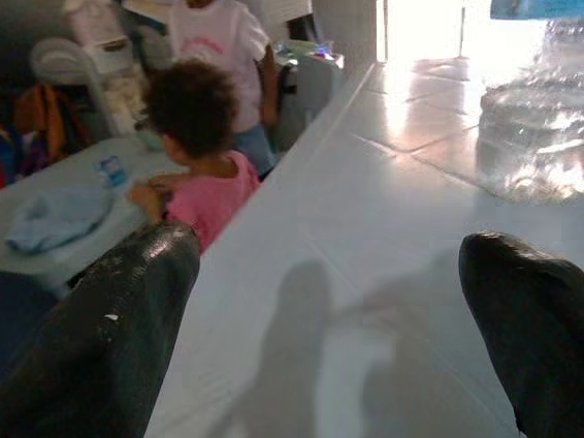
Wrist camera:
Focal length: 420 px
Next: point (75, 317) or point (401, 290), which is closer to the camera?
point (75, 317)
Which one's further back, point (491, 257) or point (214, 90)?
point (214, 90)
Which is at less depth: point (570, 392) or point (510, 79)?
point (570, 392)
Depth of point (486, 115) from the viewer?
approximately 235 mm
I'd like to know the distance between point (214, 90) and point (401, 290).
approximately 749 mm
